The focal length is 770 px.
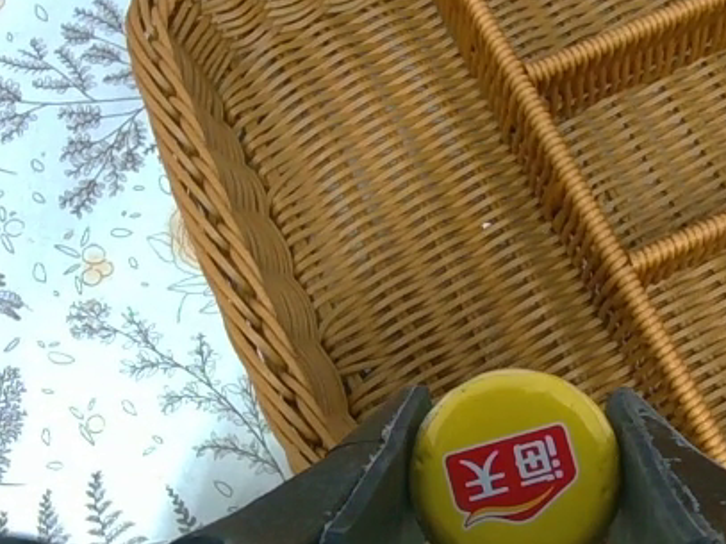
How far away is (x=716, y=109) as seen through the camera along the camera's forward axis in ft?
1.083

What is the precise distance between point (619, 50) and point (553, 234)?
0.079 m

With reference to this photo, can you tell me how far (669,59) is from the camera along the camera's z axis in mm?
322

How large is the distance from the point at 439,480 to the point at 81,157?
30.0 centimetres

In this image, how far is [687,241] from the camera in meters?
0.261

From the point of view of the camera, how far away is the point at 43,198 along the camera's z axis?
0.368 meters

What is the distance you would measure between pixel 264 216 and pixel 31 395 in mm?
119

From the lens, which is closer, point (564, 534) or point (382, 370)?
point (564, 534)

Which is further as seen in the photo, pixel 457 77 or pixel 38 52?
pixel 38 52

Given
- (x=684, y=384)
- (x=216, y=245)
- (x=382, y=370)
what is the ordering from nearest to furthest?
(x=684, y=384)
(x=216, y=245)
(x=382, y=370)

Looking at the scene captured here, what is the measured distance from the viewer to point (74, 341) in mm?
347

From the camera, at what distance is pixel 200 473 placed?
1.060ft

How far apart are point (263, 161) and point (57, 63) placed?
0.113 m

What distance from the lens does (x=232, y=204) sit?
11.61 inches

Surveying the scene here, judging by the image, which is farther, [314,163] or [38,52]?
[38,52]

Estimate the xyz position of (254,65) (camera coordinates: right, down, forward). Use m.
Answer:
(-0.045, -0.091, 0.360)

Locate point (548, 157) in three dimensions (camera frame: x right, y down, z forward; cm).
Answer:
(7.0, -4.3, 28.5)

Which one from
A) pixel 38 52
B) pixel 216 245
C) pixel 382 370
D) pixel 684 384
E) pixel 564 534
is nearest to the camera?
pixel 564 534

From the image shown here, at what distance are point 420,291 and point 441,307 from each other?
0.038 feet

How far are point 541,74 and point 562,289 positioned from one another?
0.088 m

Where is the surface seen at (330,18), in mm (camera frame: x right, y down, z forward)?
(-13, -114, 364)

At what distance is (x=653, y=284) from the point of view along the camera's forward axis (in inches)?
12.17

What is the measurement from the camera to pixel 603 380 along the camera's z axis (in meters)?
0.303
